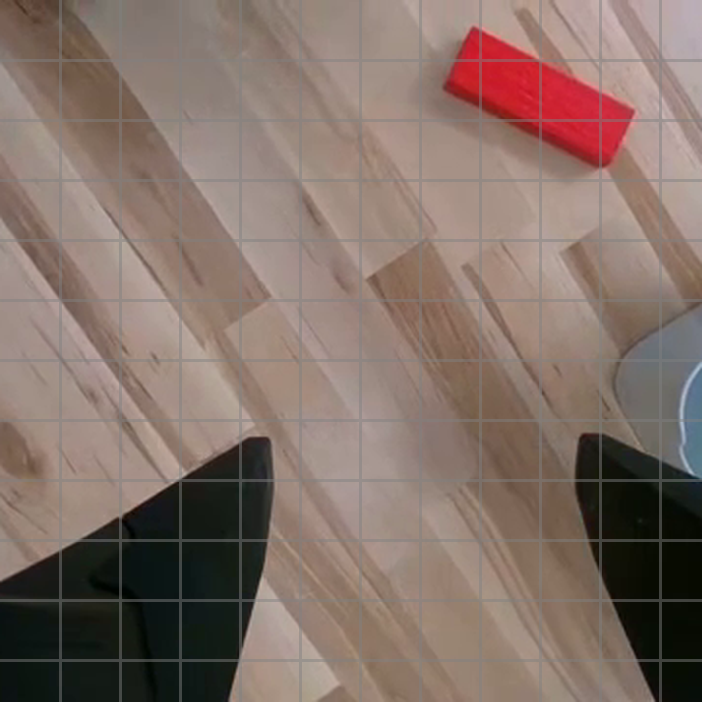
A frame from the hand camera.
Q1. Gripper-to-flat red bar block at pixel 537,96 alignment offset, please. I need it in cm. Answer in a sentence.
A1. In the plane normal to the approach direction, the tool must move to align with the flat red bar block at pixel 537,96 by 6.8 cm right and 6.4 cm up.

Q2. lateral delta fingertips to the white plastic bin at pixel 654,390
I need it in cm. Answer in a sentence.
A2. The sideways correction needed to align the end effector with the white plastic bin at pixel 654,390 is 11.5 cm right.

